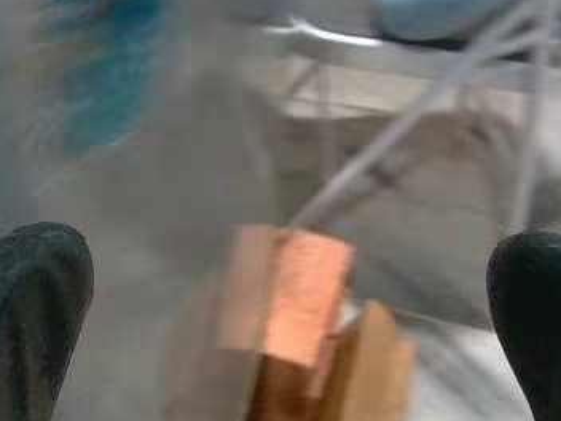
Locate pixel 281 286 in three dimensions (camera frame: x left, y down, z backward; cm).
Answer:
(-0.1, 9.4, -79.8)

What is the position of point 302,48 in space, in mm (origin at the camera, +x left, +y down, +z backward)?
(-28, -211, -850)

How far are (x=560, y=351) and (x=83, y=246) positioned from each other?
2.73 inches

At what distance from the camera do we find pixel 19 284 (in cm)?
7.3

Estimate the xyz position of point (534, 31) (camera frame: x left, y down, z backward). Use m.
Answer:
(-0.311, -0.220, -0.810)

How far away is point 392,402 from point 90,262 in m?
0.847

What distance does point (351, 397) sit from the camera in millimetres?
824

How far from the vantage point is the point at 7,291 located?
7.0 cm

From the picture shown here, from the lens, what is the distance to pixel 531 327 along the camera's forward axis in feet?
0.302

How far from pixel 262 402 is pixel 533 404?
2.377 ft

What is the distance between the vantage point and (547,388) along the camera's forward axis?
87 mm

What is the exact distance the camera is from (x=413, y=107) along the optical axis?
0.879 metres

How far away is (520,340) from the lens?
0.096m

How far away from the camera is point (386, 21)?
2.673ft

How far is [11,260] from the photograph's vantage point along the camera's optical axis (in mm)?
77
